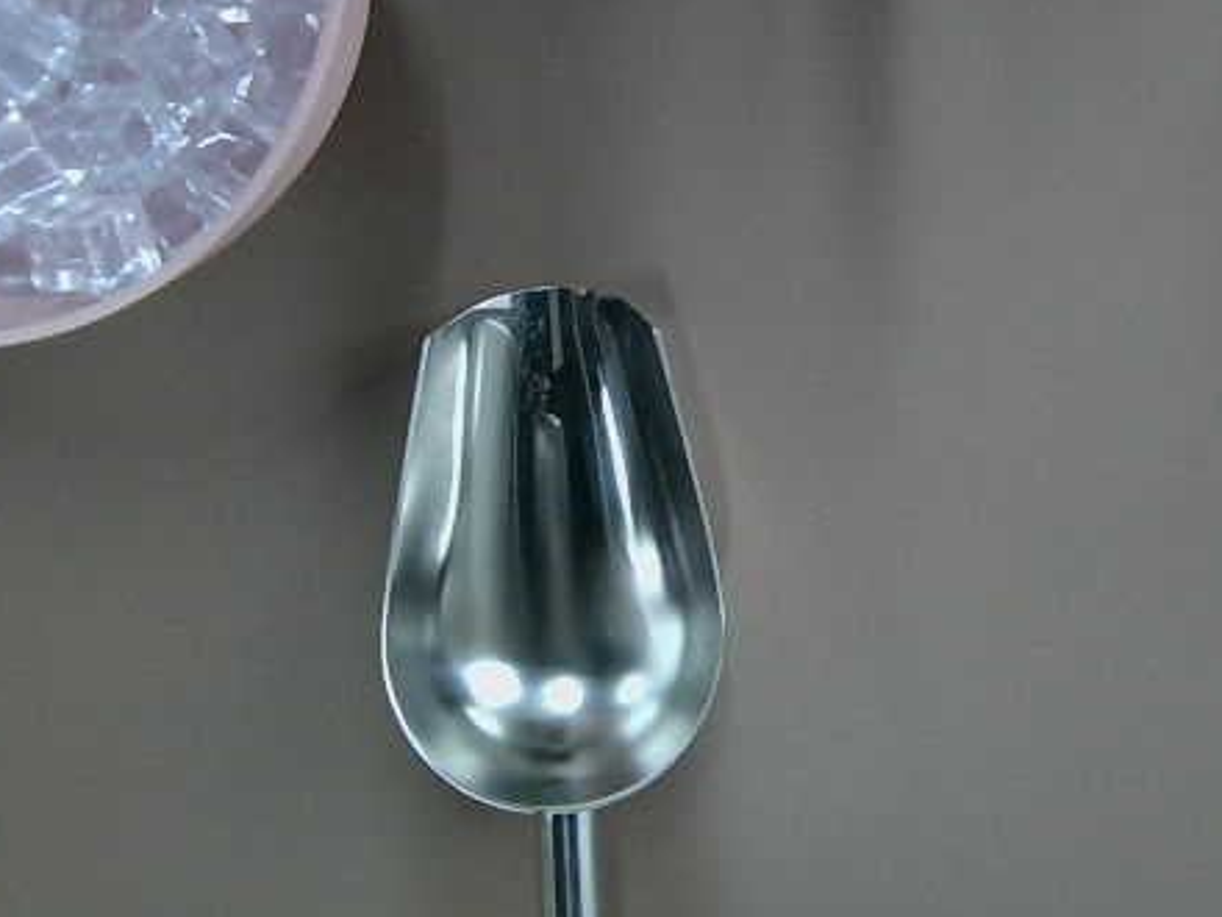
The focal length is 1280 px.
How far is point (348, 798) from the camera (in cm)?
40.9
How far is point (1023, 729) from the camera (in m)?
0.403
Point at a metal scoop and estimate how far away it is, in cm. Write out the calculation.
Location: (551, 618)
Edges: (384, 631), (718, 668)
Size in the image = √((718 − 384)² + (668 − 631)²) = 336 px
Physical size ≈ 9.6 cm
Depth = focal length × physical size / size in the image = 1280 × 9.6 / 336 = 36.6 cm
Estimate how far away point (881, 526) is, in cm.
39.8
